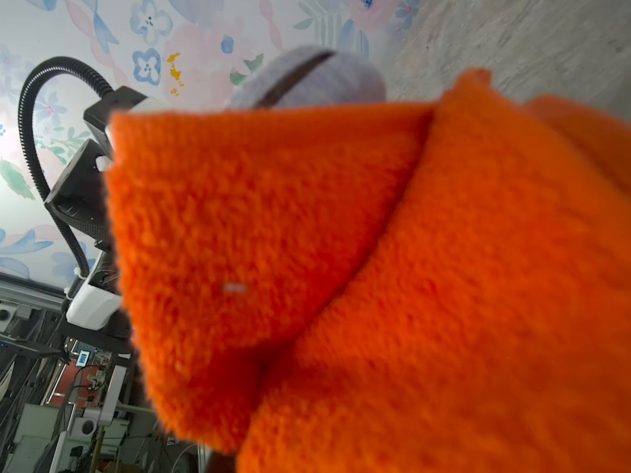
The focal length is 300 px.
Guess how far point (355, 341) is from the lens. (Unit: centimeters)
About 5.9 centimeters

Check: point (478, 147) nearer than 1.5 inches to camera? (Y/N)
N

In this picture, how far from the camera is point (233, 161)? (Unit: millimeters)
About 49 millimeters

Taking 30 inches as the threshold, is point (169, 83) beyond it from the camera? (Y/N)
N

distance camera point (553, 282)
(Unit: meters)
About 0.054 meters

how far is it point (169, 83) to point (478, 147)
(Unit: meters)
About 0.687 meters

